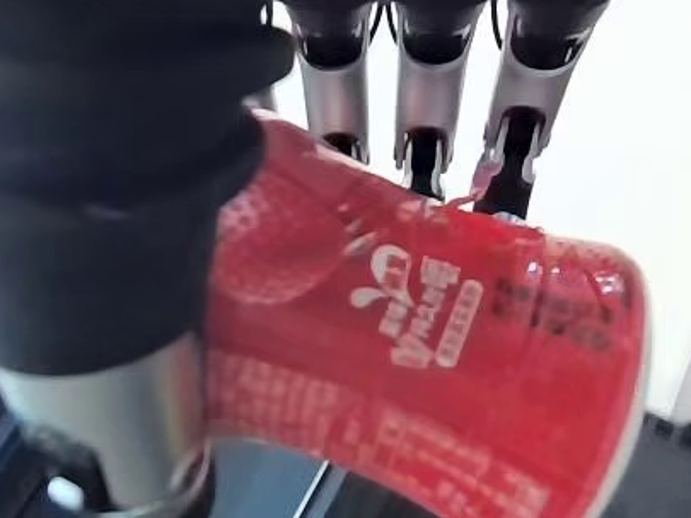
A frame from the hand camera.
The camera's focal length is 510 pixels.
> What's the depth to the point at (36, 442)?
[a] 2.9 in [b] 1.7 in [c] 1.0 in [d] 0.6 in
a
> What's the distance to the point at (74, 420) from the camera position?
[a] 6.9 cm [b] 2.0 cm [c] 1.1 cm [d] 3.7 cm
a
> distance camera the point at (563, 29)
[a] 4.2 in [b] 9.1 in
a
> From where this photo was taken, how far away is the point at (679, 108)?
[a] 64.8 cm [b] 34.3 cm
a
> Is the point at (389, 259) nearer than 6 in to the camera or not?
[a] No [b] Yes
b
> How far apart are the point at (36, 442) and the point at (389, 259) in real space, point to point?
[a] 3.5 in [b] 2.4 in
b
